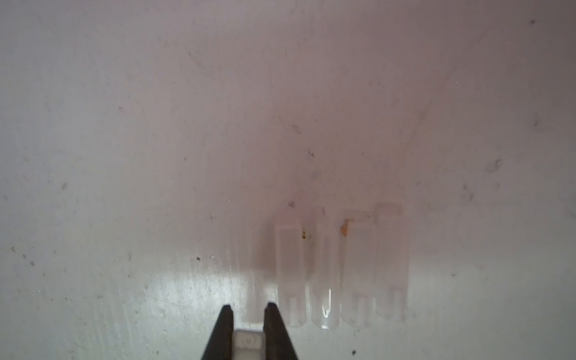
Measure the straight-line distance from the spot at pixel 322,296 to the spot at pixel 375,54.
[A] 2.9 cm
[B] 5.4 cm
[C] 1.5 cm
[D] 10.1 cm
D
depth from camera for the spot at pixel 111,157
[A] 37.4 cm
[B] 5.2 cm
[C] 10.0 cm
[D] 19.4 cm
C
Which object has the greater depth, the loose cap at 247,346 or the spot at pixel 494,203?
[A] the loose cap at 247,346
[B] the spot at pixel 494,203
B
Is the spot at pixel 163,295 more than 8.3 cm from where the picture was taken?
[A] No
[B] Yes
B
